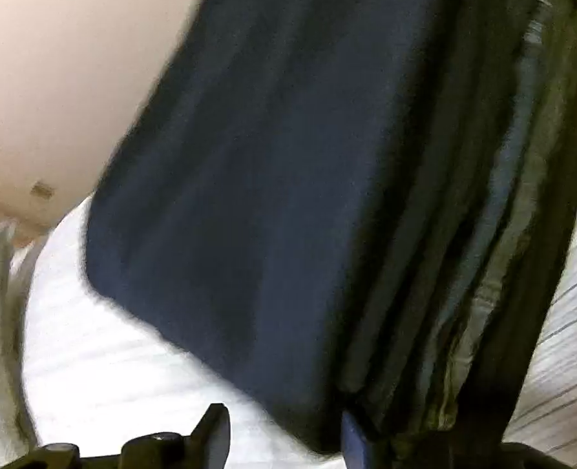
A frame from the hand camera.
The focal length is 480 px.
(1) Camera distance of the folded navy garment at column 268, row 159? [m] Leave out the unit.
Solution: 0.203
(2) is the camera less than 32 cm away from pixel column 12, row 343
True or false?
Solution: false
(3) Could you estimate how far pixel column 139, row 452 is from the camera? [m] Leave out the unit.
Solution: 0.085
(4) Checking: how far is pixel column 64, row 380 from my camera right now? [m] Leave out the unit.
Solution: 0.445
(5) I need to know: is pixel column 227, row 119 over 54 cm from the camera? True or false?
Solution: false
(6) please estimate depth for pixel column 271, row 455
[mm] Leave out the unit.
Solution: 301
